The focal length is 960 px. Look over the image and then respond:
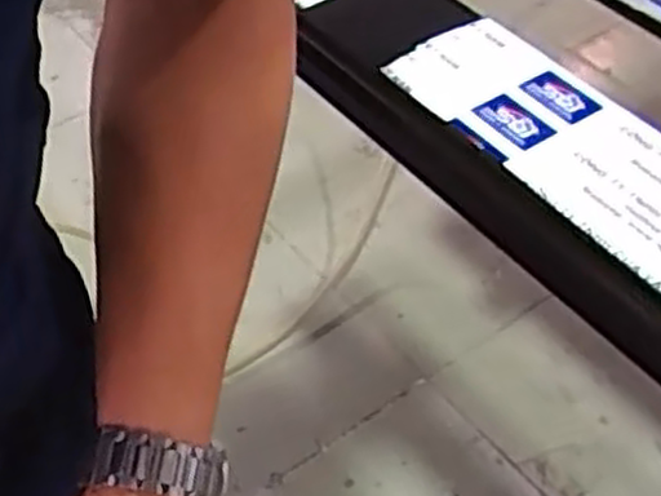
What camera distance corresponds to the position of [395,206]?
1670 mm

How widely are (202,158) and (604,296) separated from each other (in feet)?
0.827

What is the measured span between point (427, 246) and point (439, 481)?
0.432m

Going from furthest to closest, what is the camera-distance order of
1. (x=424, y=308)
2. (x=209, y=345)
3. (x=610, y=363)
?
(x=424, y=308) → (x=610, y=363) → (x=209, y=345)

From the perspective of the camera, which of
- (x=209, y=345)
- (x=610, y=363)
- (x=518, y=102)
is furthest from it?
(x=610, y=363)

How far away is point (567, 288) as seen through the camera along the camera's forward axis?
552mm

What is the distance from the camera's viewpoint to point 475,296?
159.1cm

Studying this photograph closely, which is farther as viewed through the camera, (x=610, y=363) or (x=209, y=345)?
(x=610, y=363)

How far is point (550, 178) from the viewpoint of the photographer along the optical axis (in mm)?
575

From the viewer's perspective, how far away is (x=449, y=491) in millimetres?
1352

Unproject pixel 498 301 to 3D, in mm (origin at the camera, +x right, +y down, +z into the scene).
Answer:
(251, 80, 1556)

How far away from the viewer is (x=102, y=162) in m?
0.389

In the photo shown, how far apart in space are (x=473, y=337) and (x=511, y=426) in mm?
189

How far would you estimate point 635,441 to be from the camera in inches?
55.05

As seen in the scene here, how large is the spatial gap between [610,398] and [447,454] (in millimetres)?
238

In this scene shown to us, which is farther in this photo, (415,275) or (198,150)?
(415,275)

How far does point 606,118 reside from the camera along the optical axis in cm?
61.0

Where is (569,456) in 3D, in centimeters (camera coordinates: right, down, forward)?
(32.5, 28.8, 144.5)

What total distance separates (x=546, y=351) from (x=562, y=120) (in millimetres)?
940

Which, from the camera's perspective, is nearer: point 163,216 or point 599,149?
point 163,216

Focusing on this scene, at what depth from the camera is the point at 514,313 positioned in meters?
1.544

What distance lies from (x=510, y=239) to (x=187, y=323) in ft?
0.871

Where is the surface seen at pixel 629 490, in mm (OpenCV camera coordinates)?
(388, 320, 1397)
